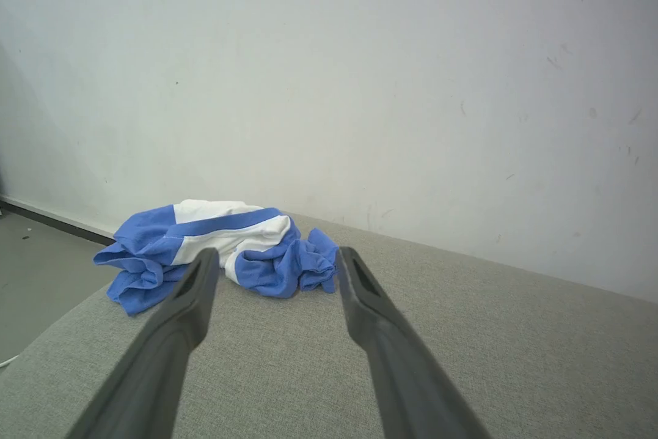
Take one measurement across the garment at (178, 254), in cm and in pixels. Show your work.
Actual span ≈ 29.9 cm
Edges: (97, 264), (329, 238)
Span in pixels = √((329 − 97)² + (264 − 238)²) = 233 px
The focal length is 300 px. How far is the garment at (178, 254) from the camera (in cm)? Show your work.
Distance = focal length × actual span ÷ span in pixels = 300 × 29.9 ÷ 233 = 38.5 cm
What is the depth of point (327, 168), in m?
0.690
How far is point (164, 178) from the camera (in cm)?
88.0
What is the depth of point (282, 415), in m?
0.246
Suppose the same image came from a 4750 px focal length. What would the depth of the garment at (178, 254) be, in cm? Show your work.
Distance = focal length × actual span ÷ span in pixels = 4750 × 29.9 ÷ 233 = 609.5 cm
